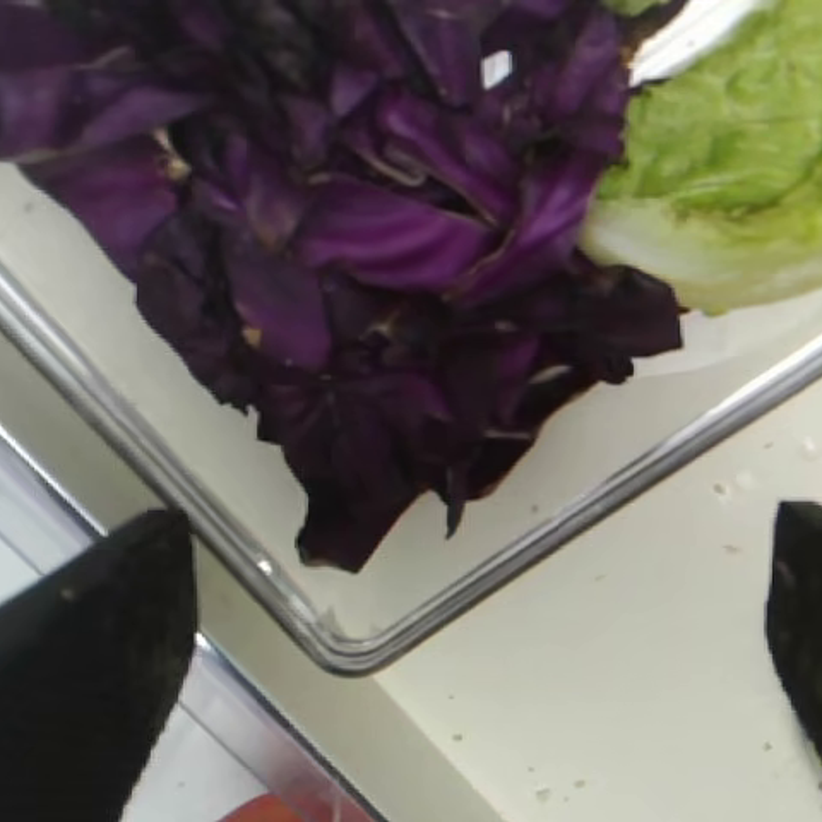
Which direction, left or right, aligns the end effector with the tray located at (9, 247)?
Left.
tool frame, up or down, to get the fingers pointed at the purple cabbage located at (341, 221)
Up.
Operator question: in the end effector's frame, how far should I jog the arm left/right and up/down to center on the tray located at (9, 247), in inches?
Left 3.6 inches, up 1.3 inches.
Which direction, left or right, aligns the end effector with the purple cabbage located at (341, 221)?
Left.
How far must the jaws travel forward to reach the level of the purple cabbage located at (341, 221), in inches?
About 1.8 inches.
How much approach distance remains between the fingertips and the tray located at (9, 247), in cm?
About 6.2 centimetres.
